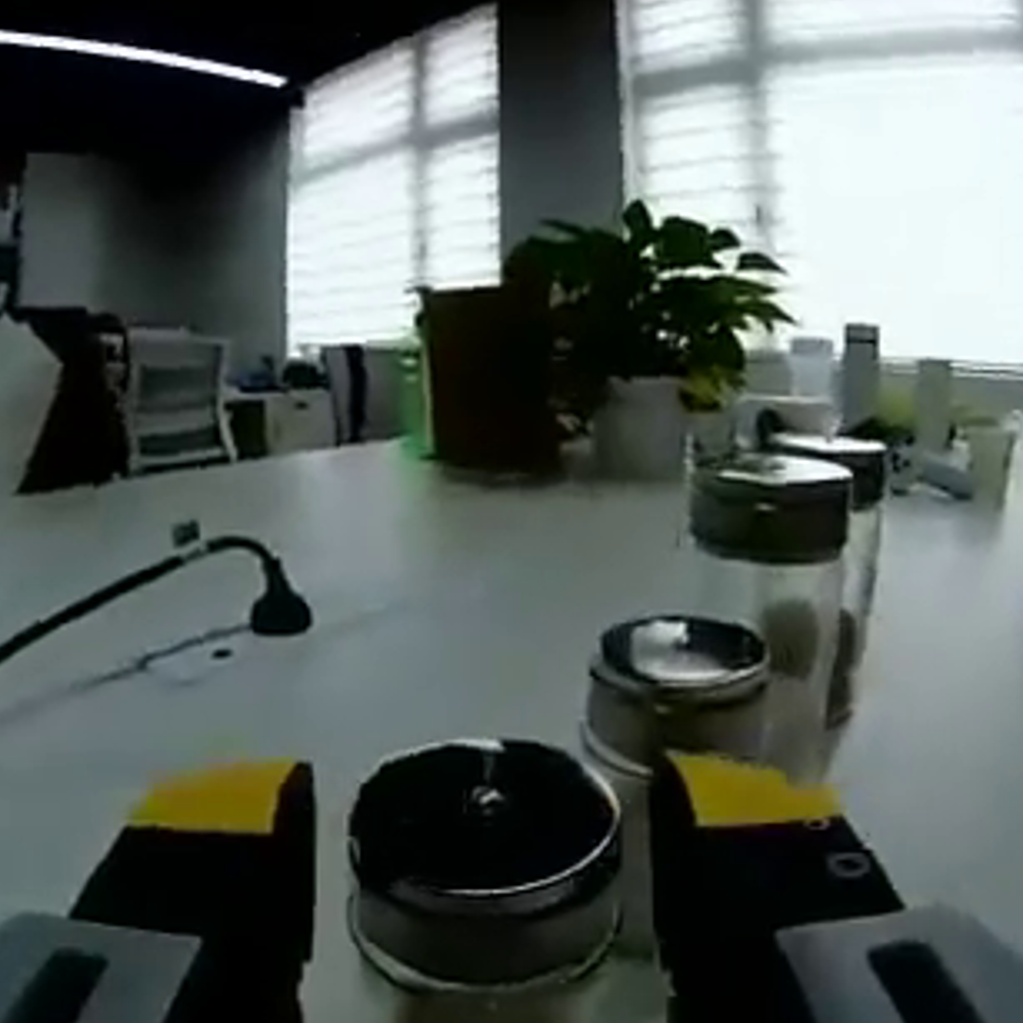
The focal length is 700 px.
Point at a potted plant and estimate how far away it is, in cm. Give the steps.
Location: (654, 298)
Edge pixels: (520, 245), (729, 395)
Size in pixels = √((729 - 520)² + (395 - 245)²) = 257 px
Real size ≈ 35.3 cm
Depth = focal length × real size / size in pixels = 700 × 35.3 / 257 = 96.1 cm
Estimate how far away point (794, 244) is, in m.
2.301
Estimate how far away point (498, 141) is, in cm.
305.5
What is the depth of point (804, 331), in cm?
232.3
